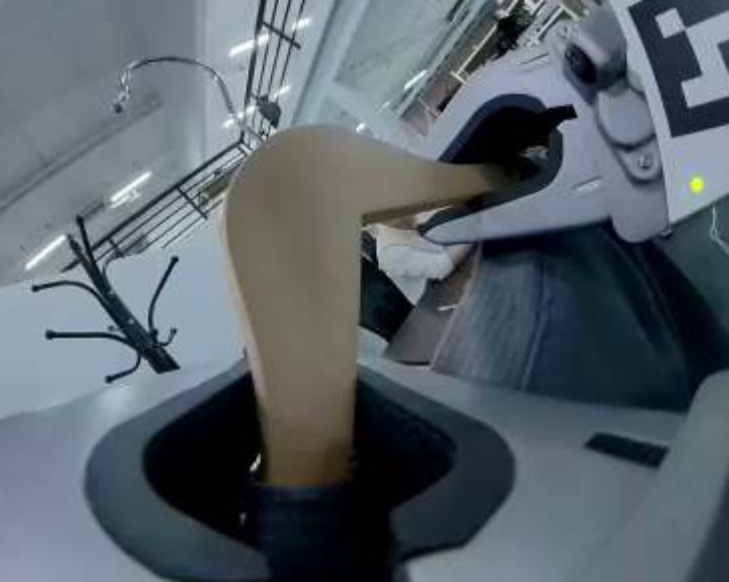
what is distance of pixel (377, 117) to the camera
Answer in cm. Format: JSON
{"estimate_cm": 299.4}
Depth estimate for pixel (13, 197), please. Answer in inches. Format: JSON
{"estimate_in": 111.0}
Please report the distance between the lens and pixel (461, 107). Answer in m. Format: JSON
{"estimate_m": 0.154}
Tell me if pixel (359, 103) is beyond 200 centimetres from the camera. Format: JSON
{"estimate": true}
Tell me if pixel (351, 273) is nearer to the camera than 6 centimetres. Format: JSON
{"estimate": false}
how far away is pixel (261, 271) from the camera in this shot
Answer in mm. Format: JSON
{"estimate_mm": 89}
